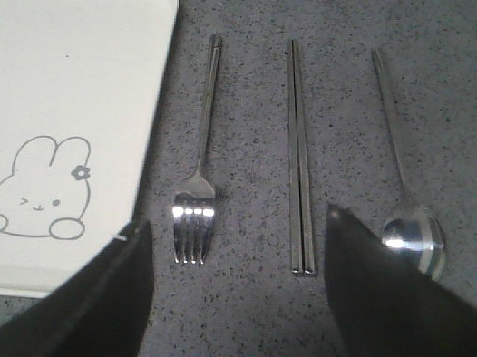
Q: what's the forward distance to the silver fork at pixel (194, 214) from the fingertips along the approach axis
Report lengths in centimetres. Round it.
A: Roughly 14 cm ahead of the tips.
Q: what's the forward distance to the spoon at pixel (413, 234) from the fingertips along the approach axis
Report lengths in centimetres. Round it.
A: Roughly 13 cm ahead of the tips.
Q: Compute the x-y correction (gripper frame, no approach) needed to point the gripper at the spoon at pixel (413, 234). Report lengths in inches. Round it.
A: Shift 4 in to the right and 3 in down.
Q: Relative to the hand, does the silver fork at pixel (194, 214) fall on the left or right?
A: Left, that's it.
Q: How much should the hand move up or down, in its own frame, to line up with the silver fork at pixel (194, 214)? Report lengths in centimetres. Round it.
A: It's 7 cm down.
